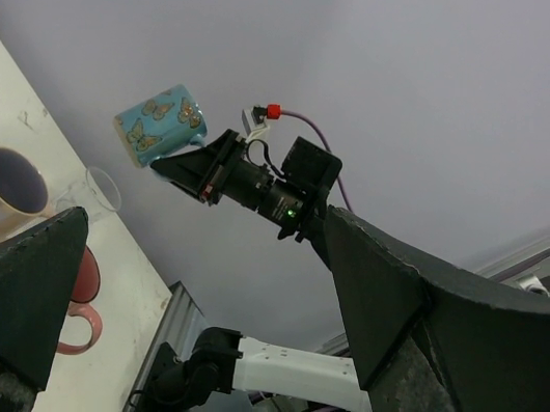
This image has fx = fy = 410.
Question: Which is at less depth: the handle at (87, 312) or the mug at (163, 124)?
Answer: The handle.

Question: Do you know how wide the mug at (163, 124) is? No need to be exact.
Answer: 78 mm.

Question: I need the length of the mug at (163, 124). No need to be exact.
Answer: 112 mm.

